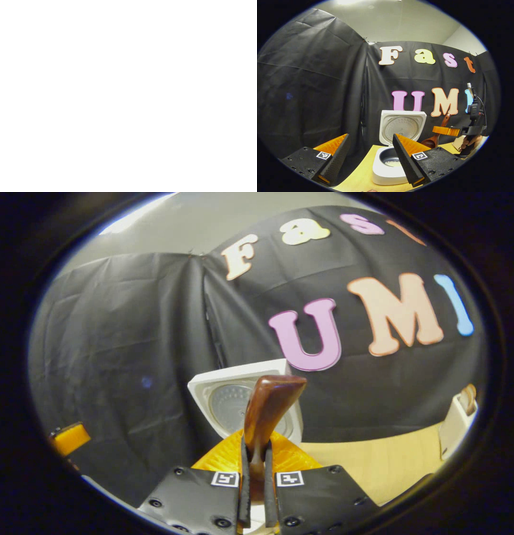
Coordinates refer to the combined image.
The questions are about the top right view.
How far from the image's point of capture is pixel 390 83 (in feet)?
2.773

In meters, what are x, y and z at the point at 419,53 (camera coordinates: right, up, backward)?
(0.408, 0.535, -0.811)

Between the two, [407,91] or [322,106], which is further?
[407,91]

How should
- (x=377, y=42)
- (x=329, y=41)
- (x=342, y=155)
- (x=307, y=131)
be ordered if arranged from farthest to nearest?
(x=377, y=42) → (x=329, y=41) → (x=307, y=131) → (x=342, y=155)

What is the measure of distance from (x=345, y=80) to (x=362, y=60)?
380mm

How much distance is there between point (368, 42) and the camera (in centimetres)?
103.4

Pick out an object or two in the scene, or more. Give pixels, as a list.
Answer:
- light wooden table (359,178)
- spoon (436,136)

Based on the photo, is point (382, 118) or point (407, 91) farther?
point (407, 91)

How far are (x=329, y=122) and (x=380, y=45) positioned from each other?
1141 millimetres

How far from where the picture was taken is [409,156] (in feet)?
0.235

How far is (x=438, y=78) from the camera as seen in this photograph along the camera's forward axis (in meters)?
0.720

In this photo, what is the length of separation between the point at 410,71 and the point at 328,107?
793 mm

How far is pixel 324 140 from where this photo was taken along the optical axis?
14.04 inches

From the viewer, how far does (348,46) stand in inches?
23.23

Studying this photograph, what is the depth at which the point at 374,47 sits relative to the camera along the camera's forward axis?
3.186 feet

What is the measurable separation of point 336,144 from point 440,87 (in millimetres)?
874

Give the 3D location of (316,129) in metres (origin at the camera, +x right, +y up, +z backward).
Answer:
(-0.369, -0.211, -0.319)

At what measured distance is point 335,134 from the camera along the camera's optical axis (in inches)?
17.96
